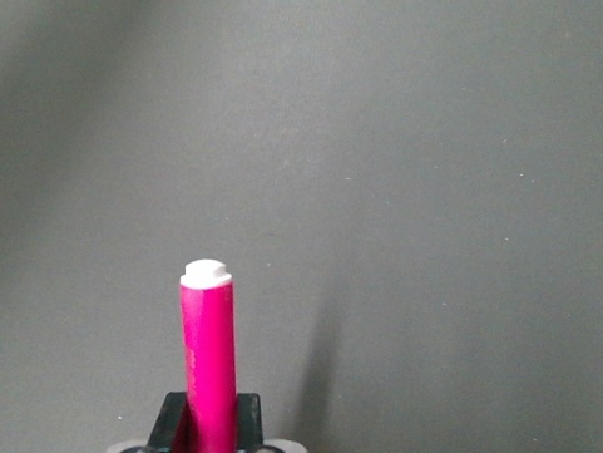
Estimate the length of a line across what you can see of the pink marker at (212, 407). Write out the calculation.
Real span ≈ 1.4 cm
Edges: (189, 408), (234, 407)
Span in the image = sqrt((234 - 189)^2 + (408 - 407)^2) = 45 px
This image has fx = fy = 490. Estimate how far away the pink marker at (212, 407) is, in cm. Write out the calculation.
Depth = focal length * real span / span in the image = 490 * 1.4 / 45 = 15.2 cm
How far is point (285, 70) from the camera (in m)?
0.380
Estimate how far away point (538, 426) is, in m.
0.251
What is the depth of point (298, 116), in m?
0.358
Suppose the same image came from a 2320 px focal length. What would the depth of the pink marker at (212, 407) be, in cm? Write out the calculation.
Depth = focal length * real span / span in the image = 2320 * 1.4 / 45 = 72.2 cm
